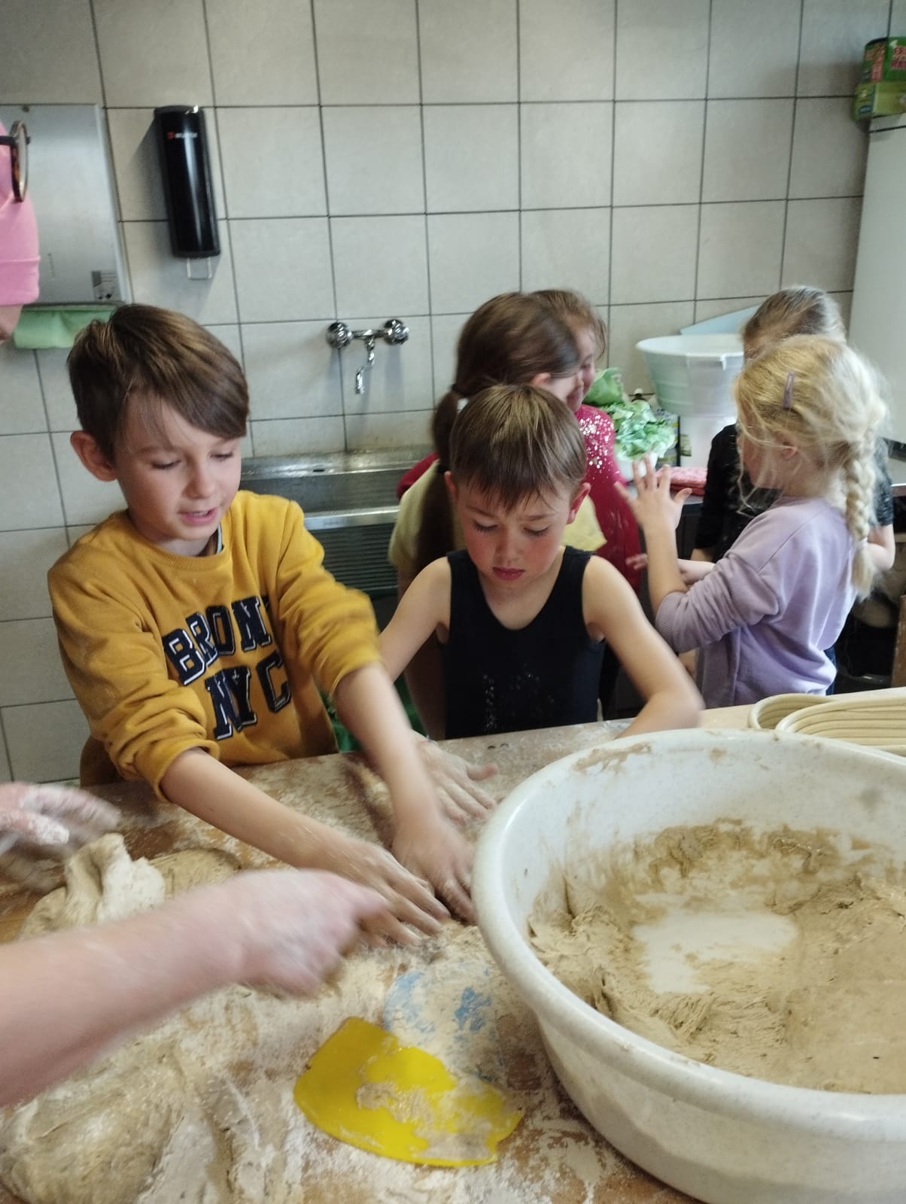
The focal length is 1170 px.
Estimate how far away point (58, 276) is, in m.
1.816
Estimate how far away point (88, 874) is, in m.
0.883
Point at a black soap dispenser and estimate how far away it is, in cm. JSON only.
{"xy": [186, 182], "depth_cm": 180.6}
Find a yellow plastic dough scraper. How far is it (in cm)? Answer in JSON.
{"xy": [400, 1101], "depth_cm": 75.9}
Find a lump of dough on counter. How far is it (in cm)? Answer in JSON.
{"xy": [122, 883], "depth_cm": 86.4}
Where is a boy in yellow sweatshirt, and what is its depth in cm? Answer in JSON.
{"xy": [226, 623], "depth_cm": 108.5}
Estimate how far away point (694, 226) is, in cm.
207.1
